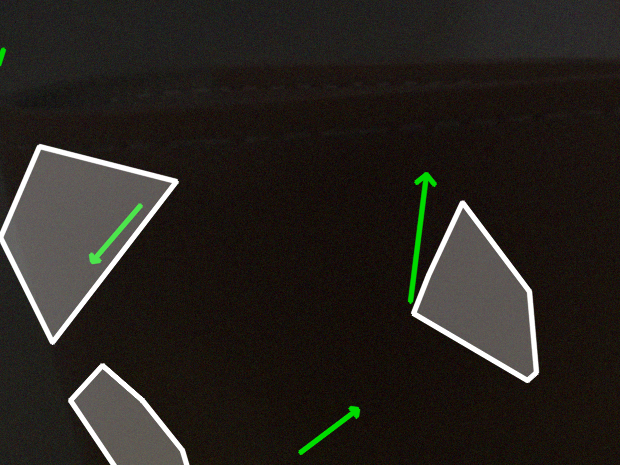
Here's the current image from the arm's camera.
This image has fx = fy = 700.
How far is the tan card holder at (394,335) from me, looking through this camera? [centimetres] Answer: about 6.5 cm
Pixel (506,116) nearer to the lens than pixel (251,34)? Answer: yep
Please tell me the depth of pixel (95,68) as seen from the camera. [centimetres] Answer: about 8.4 cm
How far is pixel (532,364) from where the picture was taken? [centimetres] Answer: about 6.5 cm
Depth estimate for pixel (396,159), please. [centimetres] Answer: about 6.0 cm
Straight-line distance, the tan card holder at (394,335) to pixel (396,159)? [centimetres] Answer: about 1.7 cm
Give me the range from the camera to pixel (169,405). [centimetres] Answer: about 6.9 cm
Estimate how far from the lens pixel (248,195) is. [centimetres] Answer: about 6.2 cm
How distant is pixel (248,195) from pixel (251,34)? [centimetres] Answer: about 2.8 cm
